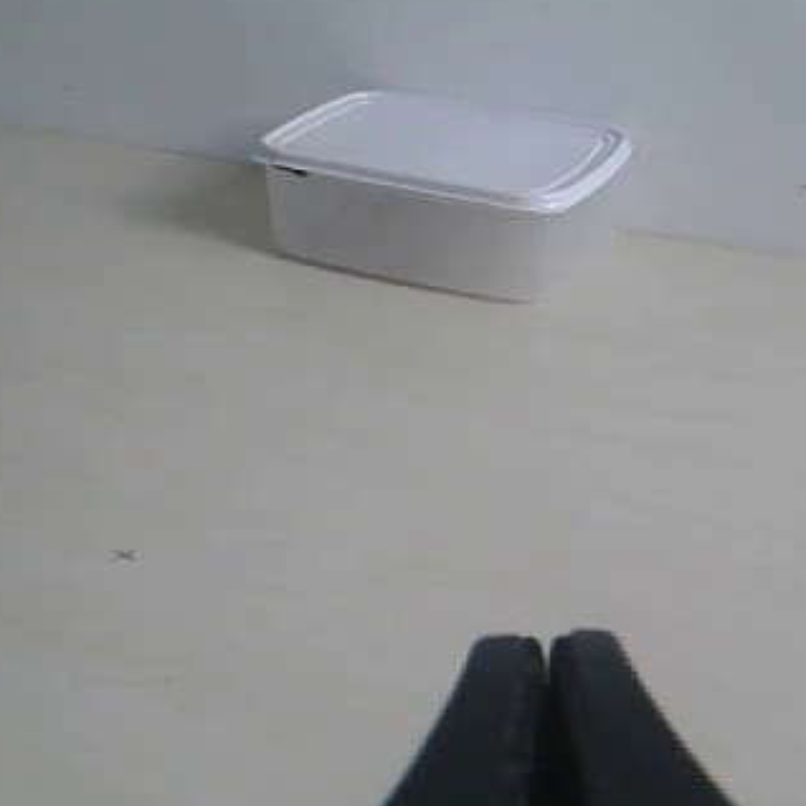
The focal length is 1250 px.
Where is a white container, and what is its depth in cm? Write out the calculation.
Pixel: (414, 188)
Edges: (268, 165), (613, 223)
Size in pixels = sqrt((613 - 268)^2 + (223 - 165)^2) = 350 px
Actual size ≈ 19.0 cm
Depth = focal length * actual size / size in pixels = 1250 * 19.0 / 350 = 67.9 cm
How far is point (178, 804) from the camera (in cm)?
36.3
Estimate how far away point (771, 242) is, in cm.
71.9
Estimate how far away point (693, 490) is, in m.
0.511
